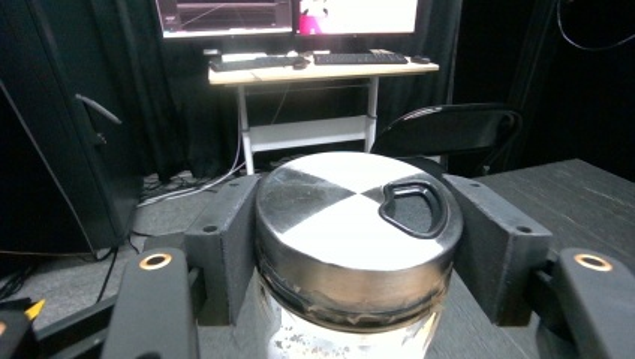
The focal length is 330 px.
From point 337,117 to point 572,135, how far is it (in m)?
1.087

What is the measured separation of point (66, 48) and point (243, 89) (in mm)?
665

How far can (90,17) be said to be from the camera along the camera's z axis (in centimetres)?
144.2

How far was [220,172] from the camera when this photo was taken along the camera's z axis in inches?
78.91

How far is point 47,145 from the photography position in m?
1.021

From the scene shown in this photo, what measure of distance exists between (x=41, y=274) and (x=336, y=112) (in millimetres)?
1532

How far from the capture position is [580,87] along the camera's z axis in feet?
3.718

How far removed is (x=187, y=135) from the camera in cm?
185.5

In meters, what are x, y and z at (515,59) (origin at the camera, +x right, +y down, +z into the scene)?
(0.748, -0.456, 1.217)

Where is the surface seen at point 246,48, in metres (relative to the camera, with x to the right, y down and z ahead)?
(-0.359, -0.663, 1.635)

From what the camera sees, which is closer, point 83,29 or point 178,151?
point 83,29

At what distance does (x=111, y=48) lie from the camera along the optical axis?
61.73 inches

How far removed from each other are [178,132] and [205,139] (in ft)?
0.516

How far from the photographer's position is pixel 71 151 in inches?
44.14

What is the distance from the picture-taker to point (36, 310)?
1.126 metres

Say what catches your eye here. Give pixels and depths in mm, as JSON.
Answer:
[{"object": "distant monitors", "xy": [289, 15], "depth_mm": 1605}, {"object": "steel lid", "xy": [358, 225], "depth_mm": 74}]

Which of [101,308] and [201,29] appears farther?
[201,29]
